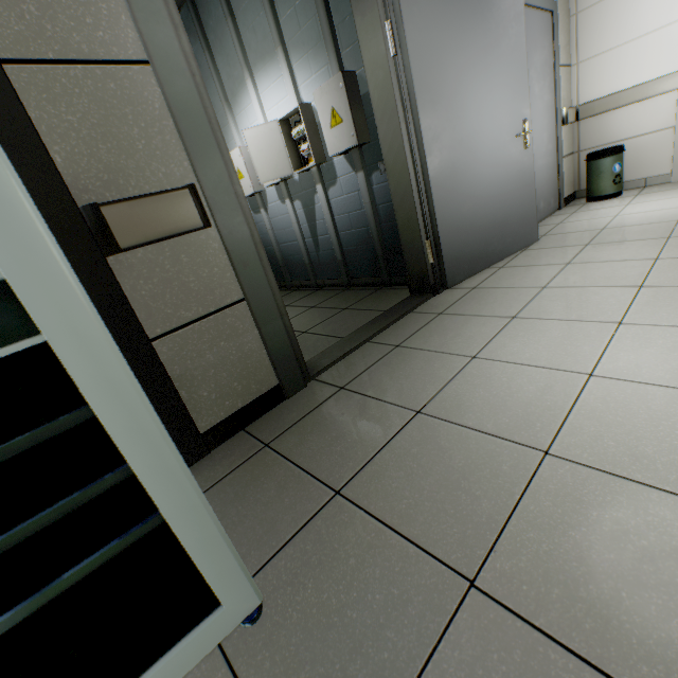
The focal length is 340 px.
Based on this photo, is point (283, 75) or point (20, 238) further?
point (283, 75)

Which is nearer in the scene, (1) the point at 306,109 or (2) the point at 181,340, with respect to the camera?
(2) the point at 181,340

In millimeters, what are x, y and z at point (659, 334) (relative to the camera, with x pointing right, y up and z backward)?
(1412, 21, -1494)

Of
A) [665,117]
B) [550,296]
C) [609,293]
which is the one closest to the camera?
[609,293]

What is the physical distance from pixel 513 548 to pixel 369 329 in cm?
169

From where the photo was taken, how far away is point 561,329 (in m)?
1.75

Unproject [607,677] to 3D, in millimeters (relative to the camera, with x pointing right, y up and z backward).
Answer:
(494, -622, -623)

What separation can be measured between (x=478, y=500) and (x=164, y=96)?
1.87 m

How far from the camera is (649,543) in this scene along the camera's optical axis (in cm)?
79

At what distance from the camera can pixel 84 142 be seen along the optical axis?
4.05 feet

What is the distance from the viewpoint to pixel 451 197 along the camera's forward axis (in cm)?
257

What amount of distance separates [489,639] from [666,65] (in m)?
5.73

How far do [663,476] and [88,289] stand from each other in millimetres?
1935

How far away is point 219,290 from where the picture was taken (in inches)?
63.7

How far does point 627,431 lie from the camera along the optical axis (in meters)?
1.09

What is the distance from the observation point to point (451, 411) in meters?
1.42

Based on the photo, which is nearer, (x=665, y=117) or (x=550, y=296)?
(x=550, y=296)

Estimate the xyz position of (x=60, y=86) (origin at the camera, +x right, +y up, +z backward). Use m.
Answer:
(-0.97, 0.88, -1.18)

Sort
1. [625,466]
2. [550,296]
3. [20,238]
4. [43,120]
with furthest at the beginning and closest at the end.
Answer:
[550,296], [43,120], [625,466], [20,238]

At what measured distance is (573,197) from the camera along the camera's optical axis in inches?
187

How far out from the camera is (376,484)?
46.4 inches

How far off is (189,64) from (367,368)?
164cm

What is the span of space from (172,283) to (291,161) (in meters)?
2.51
